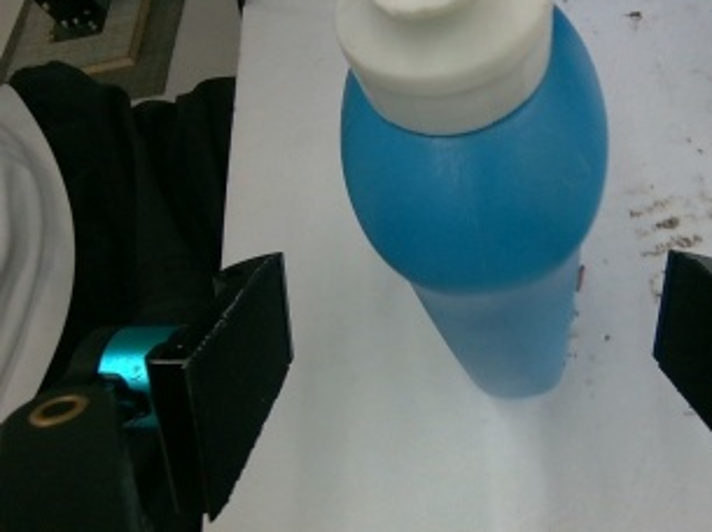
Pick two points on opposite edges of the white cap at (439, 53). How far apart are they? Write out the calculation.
Physical size: about 3.0 cm
Edges: (346, 53), (549, 53)
Size in pixels = 549 - 346 = 203 px
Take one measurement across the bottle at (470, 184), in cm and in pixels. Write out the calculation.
Physical size: about 4.7 cm
Edges: (346, 184), (603, 184)
Size in pixels = 603 - 346 = 257 px
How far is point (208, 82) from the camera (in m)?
0.385
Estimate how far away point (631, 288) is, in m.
0.238
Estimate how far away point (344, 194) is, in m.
0.292
